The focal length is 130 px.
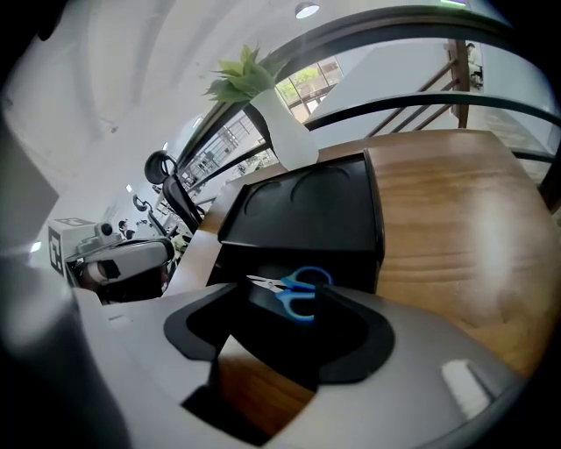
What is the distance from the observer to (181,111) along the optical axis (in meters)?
3.326

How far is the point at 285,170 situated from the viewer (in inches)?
15.36

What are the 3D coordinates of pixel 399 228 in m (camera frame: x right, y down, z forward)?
(0.160, 0.011, 0.138)

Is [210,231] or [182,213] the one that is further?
[182,213]

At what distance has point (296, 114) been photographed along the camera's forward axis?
593.0cm

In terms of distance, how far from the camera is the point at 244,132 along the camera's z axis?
5.486 meters

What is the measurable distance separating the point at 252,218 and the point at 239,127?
269.62 inches

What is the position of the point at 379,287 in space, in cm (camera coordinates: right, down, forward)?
(11.6, 7.6, 11.8)

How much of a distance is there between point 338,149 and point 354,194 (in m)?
0.235

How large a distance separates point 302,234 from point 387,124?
1.964 metres

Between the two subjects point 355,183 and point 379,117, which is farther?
point 379,117

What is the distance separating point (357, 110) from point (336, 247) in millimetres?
397

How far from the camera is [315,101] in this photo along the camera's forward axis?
505.7cm

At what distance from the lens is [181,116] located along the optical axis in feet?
11.241

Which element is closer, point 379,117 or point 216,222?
point 216,222

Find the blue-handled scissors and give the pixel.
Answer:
[295,288]

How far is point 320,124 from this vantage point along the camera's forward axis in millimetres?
343

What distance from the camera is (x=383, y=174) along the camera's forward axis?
7.54 inches
